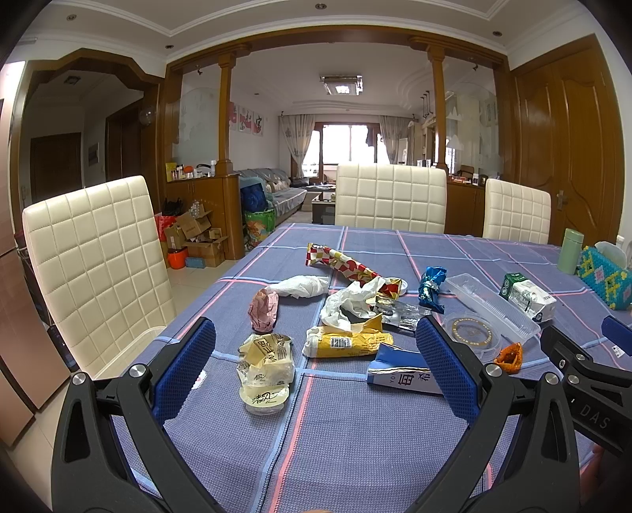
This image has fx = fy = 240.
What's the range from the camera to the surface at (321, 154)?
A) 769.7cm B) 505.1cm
B)
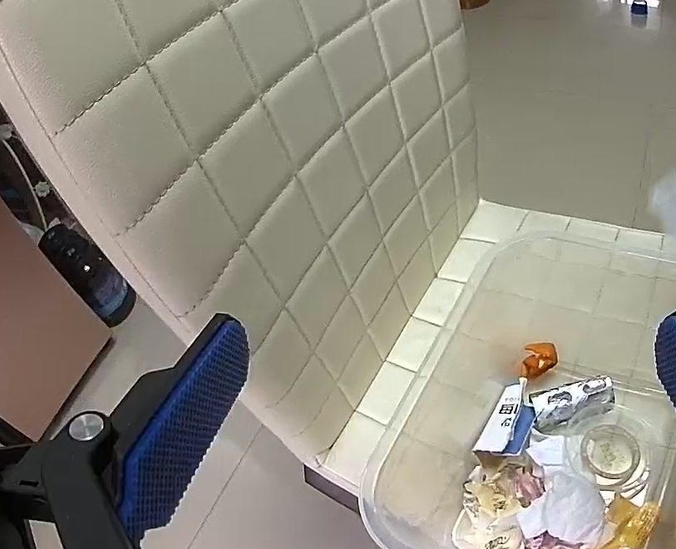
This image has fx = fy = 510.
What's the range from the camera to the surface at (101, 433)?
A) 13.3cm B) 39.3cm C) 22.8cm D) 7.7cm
D)
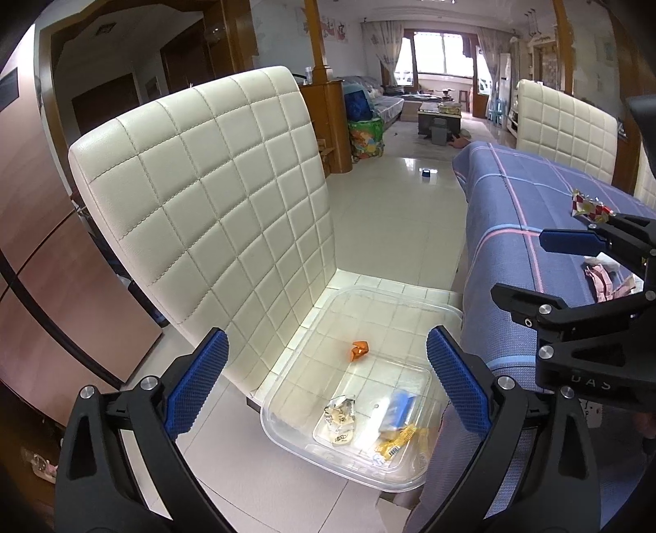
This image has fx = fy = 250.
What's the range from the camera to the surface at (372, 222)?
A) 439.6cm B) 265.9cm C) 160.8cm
C)
